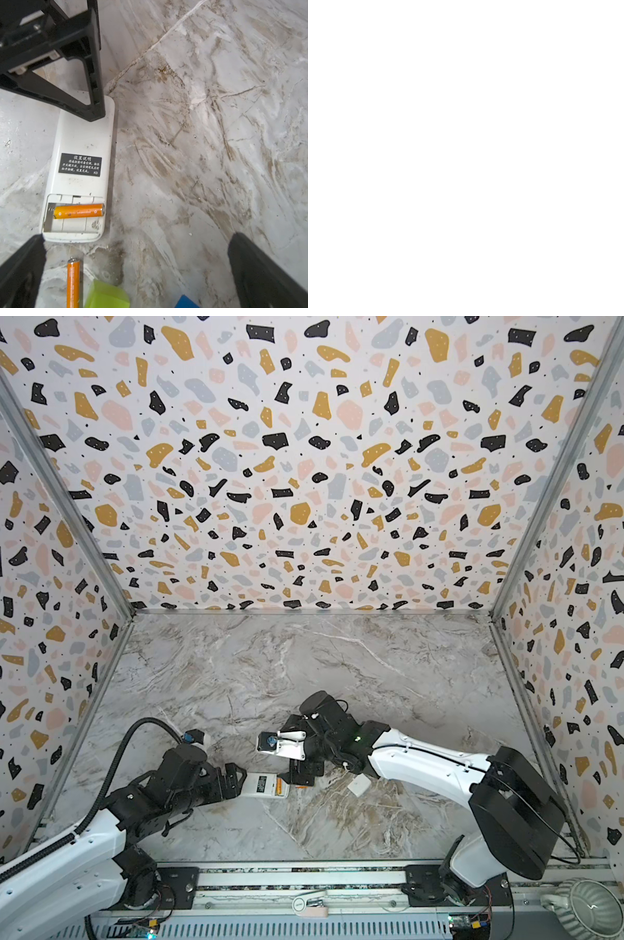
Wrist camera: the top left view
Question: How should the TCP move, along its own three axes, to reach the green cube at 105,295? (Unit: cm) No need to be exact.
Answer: Should be 2 cm to the left, 9 cm down and 2 cm forward.

